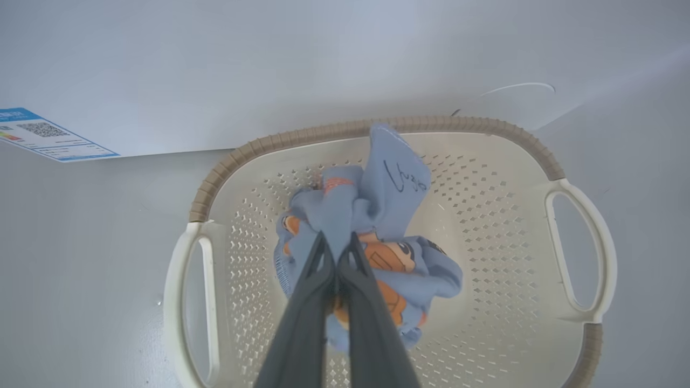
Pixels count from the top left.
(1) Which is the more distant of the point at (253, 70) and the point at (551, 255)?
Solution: The point at (551, 255)
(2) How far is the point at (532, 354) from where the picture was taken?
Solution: Approximately 21.7 cm
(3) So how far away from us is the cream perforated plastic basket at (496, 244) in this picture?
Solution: Approximately 27.1 cm
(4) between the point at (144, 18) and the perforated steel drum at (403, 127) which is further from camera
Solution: Perforated steel drum not visible
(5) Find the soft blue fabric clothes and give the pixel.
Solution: (393, 215)
